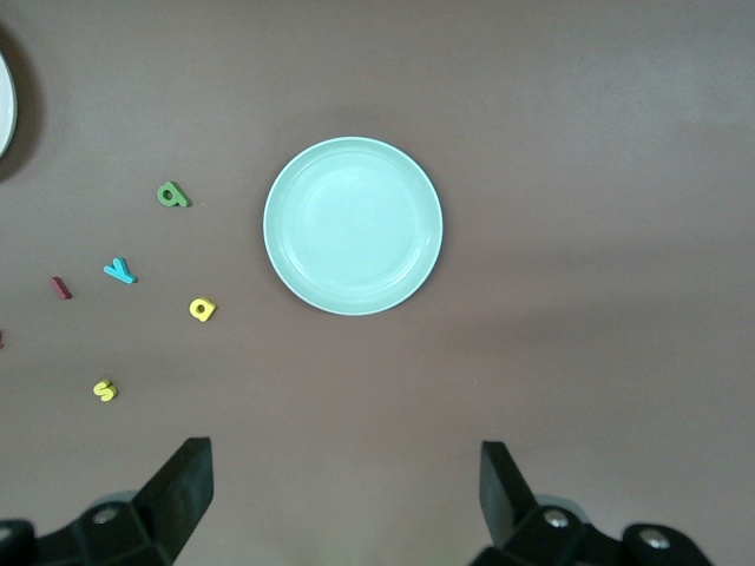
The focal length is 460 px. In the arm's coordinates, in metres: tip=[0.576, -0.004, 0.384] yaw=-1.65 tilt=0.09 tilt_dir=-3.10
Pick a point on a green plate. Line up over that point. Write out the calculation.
Green plate: at (353, 225)
Spot straight below the gripper: (364, 269)
Offset right in the picture ~ -0.011 m
Offset up in the picture ~ 0.050 m
Picture right, in the arm's axes = (cos(yaw), sin(yaw)) = (cos(-1.65), sin(-1.65)) = (-0.079, -0.997)
Picture up, in the arm's axes = (-sin(yaw), cos(yaw)) = (0.997, -0.079)
Move = offset right * picture right + offset up * picture up = -0.011 * (-0.079, -0.997) + 0.050 * (0.997, -0.079) = (0.051, 0.007) m
New position = tip + move = (0.576, -0.004) + (0.051, 0.007) = (0.627, 0.003) m
Length of the move = sqrt(0.051**2 + 0.007**2) = 0.051 m
Lined up already (within 0.02 m)? 0.051 >= 0.02, so no
